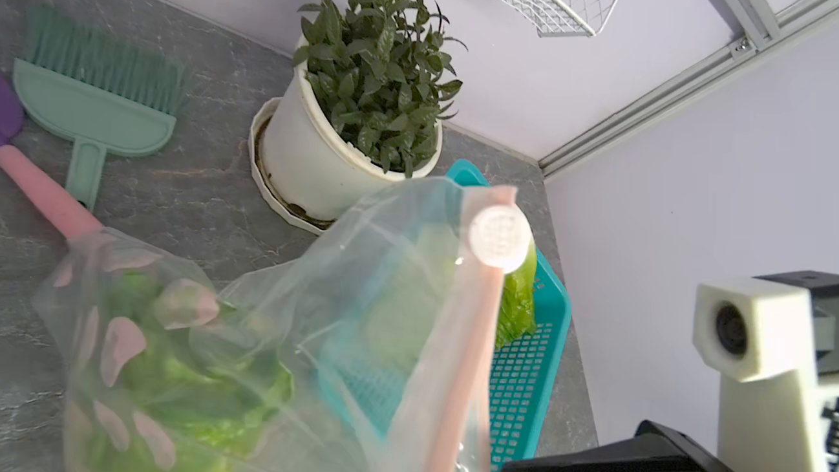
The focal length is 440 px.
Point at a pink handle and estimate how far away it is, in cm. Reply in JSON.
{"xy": [50, 198], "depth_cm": 33.3}
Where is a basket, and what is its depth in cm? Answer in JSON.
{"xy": [525, 363], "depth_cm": 57.6}
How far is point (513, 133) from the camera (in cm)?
83.3
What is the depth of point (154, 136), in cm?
41.6
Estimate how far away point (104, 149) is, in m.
0.387
